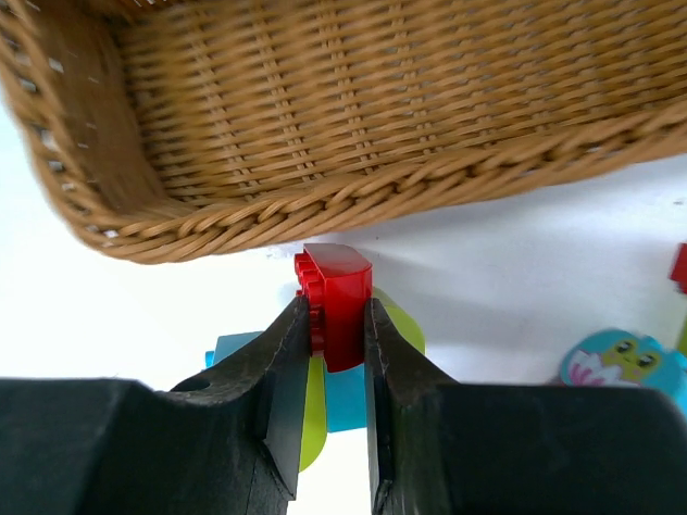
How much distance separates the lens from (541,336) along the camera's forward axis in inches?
8.55

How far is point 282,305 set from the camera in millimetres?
219

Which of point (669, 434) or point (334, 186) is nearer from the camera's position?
point (669, 434)

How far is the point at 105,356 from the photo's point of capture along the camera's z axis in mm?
226

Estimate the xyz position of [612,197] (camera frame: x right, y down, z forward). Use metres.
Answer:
(0.131, -0.029, 0.203)

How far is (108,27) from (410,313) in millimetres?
187

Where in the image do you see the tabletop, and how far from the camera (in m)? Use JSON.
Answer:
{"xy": [508, 268], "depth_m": 0.211}

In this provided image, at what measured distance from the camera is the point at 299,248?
0.213 m

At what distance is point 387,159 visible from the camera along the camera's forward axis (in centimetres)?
19.5

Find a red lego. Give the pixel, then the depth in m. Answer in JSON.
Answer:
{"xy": [335, 292], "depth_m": 0.134}

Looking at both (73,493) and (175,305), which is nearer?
(73,493)

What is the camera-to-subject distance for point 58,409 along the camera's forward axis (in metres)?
0.034

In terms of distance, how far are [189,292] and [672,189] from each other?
24.4cm

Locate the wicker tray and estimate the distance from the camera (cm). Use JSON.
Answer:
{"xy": [322, 203], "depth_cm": 15.1}

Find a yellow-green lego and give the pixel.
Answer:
(409, 322)

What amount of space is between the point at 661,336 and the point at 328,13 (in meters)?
0.228

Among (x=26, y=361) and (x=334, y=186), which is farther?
(x=26, y=361)

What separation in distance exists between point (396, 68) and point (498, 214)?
0.275 ft

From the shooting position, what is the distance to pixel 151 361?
0.226 m

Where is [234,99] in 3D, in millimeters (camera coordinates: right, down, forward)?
(-49, -71, 192)

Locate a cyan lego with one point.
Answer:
[347, 402]

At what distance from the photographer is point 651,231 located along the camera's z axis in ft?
0.673
